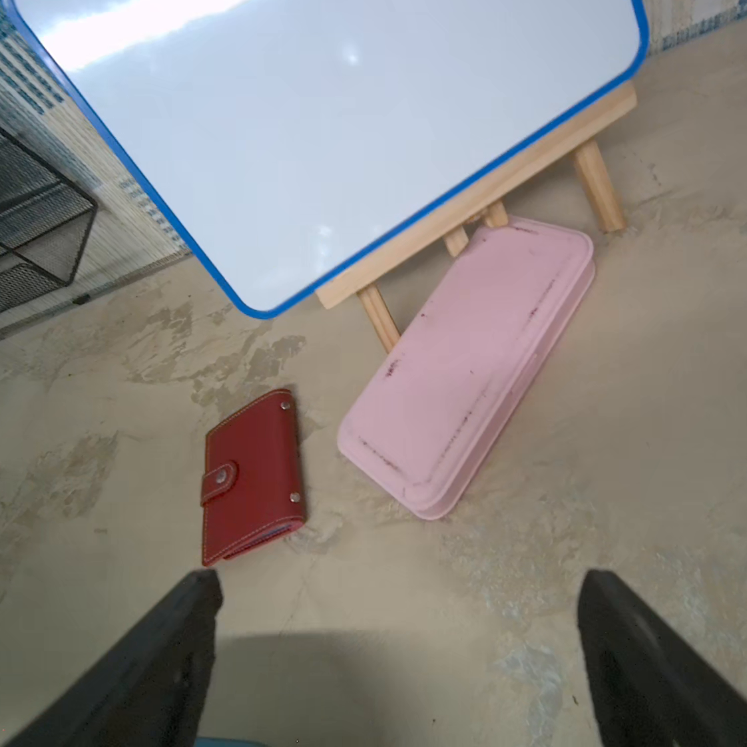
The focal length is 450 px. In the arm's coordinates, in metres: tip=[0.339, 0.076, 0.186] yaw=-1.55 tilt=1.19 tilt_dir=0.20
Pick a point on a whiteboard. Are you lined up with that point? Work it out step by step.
Whiteboard: at (301, 90)
Where the gripper would land, going straight down: (544, 680)
Error right in the image ≈ -0.056 m
Error up in the image ≈ 0.245 m
Image right, in the arm's axes = (cos(yaw), sin(yaw)) = (cos(-1.55), sin(-1.55)) = (0.021, -1.000)
Image up, in the arm's axes = (-sin(yaw), cos(yaw)) = (1.000, 0.021)
Move = error right × image right + error up × image up = -0.056 × (0.021, -1.000) + 0.245 × (1.000, 0.021) = (0.244, 0.061) m
Target = tip + move = (0.339, 0.076) + (0.244, 0.061) = (0.583, 0.137) m
Length of the move = √(0.244² + 0.061²) = 0.252 m
Lined up (within 0.02 m)? 0.252 ≥ 0.02, so no
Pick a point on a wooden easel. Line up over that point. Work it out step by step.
Wooden easel: at (479, 204)
Where the gripper would land, going straight down: (544, 680)
Error right in the image ≈ 0.020 m, after correcting for the viewing angle (in raw pixels, the point is left of the landing spot)
Error up in the image ≈ 0.219 m
Image right, in the arm's axes = (cos(yaw), sin(yaw)) = (cos(-1.55), sin(-1.55)) = (0.021, -1.000)
Image up, in the arm's axes = (-sin(yaw), cos(yaw)) = (1.000, 0.021)
Move = error right × image right + error up × image up = 0.020 × (0.021, -1.000) + 0.219 × (1.000, 0.021) = (0.219, -0.015) m
Target = tip + move = (0.339, 0.076) + (0.219, -0.015) = (0.558, 0.061) m
Length of the move = √(0.219² + (-0.015)²) = 0.220 m
Lined up to begin with (within 0.02 m)? 0.220 ≥ 0.02, so no
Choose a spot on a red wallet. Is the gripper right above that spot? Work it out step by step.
Red wallet: at (253, 490)
Where the gripper would land, going straight down: (544, 680)
Error right in the image ≈ -0.180 m
Error up in the image ≈ 0.107 m
Image right, in the arm's axes = (cos(yaw), sin(yaw)) = (cos(-1.55), sin(-1.55)) = (0.021, -1.000)
Image up, in the arm's axes = (-sin(yaw), cos(yaw)) = (1.000, 0.021)
Move = error right × image right + error up × image up = -0.180 × (0.021, -1.000) + 0.107 × (1.000, 0.021) = (0.103, 0.182) m
Target = tip + move = (0.339, 0.076) + (0.103, 0.182) = (0.442, 0.258) m
Length of the move = √(0.103² + 0.182²) = 0.209 m
Lined up (within 0.02 m)? 0.209 ≥ 0.02, so no
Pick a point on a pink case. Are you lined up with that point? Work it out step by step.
Pink case: at (421, 426)
Where the gripper would land, going straight down: (544, 680)
Error right in the image ≈ -0.045 m
Error up in the image ≈ 0.118 m
Image right, in the arm's axes = (cos(yaw), sin(yaw)) = (cos(-1.55), sin(-1.55)) = (0.021, -1.000)
Image up, in the arm's axes = (-sin(yaw), cos(yaw)) = (1.000, 0.021)
Move = error right × image right + error up × image up = -0.045 × (0.021, -1.000) + 0.118 × (1.000, 0.021) = (0.117, 0.047) m
Target = tip + move = (0.339, 0.076) + (0.117, 0.047) = (0.456, 0.123) m
Length of the move = √(0.117² + 0.047²) = 0.126 m
Lined up (within 0.02 m)? 0.126 ≥ 0.02, so no
